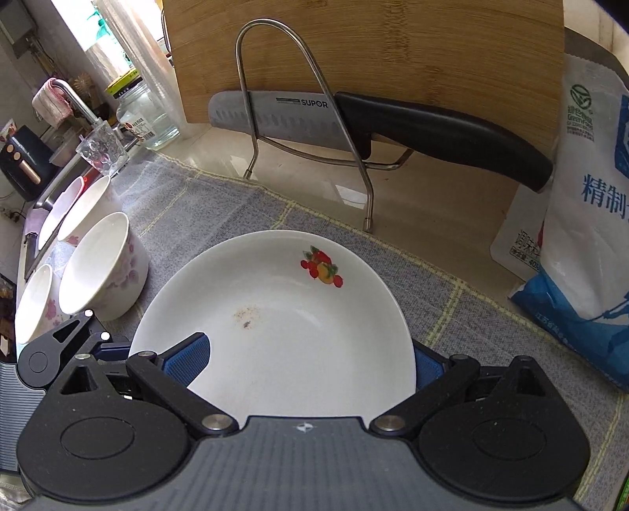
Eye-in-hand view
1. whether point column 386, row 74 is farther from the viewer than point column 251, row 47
nope
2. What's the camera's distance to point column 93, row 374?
6.9 centimetres
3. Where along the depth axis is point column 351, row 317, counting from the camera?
15.9 centimetres
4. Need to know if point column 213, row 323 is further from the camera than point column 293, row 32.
yep
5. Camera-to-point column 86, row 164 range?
84.3 centimetres
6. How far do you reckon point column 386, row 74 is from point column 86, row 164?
116.8 centimetres
